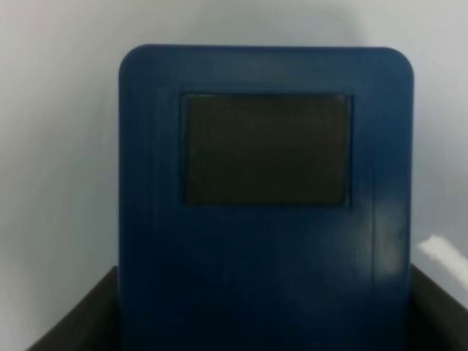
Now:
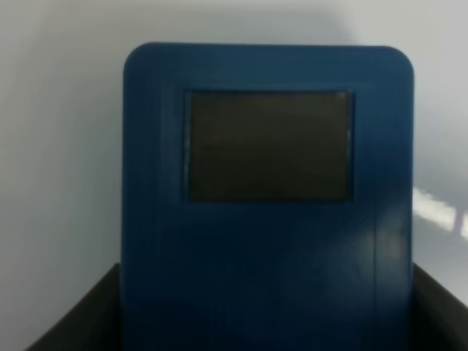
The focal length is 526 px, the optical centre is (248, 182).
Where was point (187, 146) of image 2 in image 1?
moved
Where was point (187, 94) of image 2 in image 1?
moved
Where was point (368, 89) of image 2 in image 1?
moved
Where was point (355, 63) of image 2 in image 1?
moved
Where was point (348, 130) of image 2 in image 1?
moved
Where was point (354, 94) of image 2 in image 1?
moved
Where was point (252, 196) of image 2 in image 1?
moved
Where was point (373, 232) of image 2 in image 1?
moved
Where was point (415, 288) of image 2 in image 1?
on the gripper
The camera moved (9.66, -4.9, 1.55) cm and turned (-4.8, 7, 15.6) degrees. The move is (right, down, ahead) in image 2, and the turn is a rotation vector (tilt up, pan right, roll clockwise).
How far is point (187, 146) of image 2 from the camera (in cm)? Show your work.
Match in image 1: it moved, so can't triangulate
Depth by eye ~ 9.7 cm
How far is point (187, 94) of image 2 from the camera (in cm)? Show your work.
Match in image 1: it moved, so can't triangulate
Depth by eye ~ 9.7 cm
